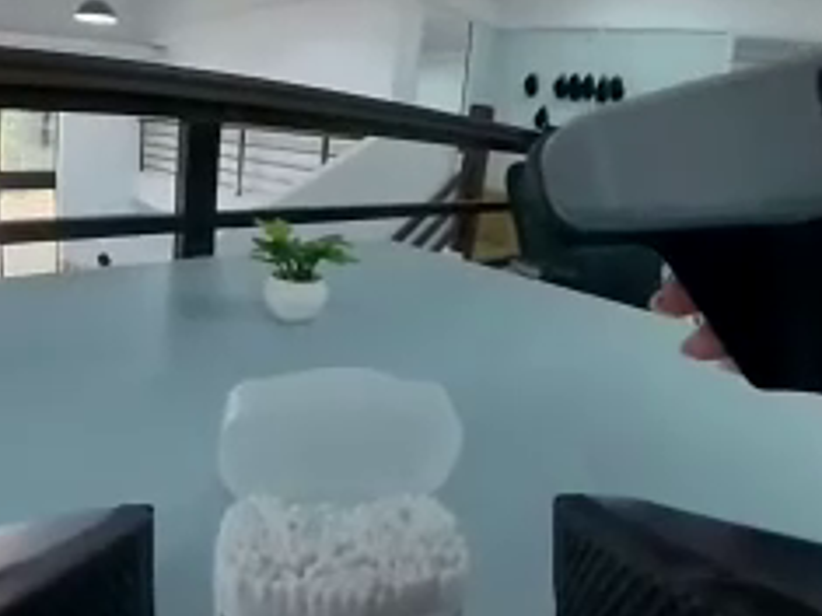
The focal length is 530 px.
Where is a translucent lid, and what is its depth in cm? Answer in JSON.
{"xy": [320, 432], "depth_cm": 15.2}
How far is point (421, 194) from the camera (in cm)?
327.1
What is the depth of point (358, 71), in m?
4.639
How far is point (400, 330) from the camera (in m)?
0.517
